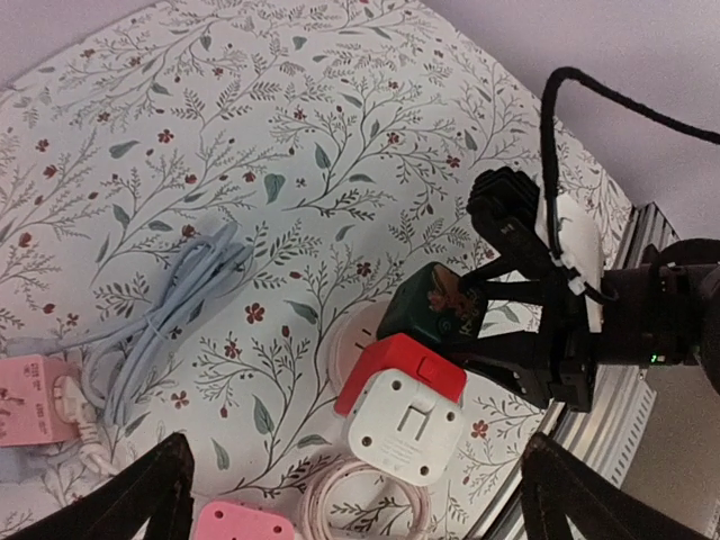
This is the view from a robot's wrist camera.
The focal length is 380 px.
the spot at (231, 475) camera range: 10.0 inches
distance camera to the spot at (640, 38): 15.8 inches
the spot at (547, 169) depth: 6.1 inches
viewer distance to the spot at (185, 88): 14.3 inches
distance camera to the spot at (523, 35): 21.1 inches
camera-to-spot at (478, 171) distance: 17.0 inches
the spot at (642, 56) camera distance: 16.4 inches
